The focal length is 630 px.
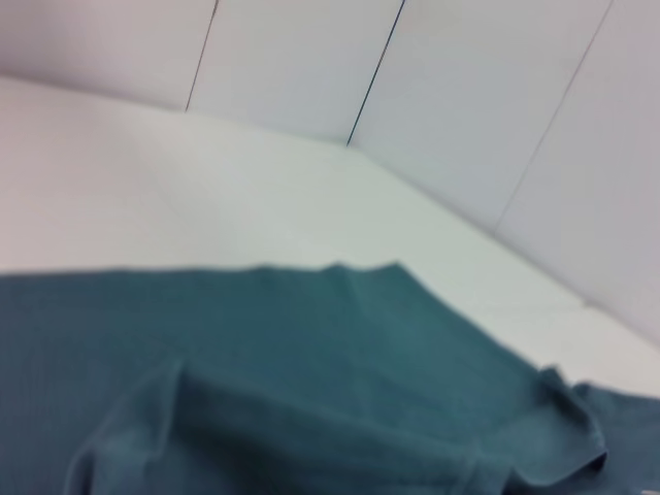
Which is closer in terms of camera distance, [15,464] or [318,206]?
[15,464]

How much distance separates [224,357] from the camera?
44.6 centimetres

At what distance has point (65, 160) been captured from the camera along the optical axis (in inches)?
26.44

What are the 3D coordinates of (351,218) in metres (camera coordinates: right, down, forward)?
(0.038, -0.046, 0.859)

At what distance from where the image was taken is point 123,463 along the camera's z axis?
322mm

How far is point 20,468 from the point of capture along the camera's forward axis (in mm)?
302

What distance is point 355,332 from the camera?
550 mm

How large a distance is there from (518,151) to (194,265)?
66.9 centimetres

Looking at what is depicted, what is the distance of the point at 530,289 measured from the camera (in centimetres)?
88.5

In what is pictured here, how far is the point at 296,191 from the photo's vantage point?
87.8cm

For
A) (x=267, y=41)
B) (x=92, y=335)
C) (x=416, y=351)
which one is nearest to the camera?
(x=92, y=335)

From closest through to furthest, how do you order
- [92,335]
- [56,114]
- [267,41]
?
[92,335] → [56,114] → [267,41]

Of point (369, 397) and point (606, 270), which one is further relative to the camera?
point (606, 270)

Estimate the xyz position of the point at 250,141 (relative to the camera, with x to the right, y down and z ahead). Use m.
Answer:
(-0.119, -0.180, 1.025)

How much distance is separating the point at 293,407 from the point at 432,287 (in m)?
0.370

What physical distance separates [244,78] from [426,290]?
0.559 m

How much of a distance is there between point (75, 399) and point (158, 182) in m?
0.394

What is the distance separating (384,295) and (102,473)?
15.05 inches

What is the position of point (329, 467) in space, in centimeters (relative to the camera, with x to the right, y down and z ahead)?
(0.4, 12.9, 37.7)

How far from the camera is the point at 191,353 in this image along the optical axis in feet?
1.428

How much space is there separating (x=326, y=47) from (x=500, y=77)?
0.312 meters

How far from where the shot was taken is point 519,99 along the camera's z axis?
3.390 ft

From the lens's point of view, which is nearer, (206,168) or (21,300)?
(21,300)
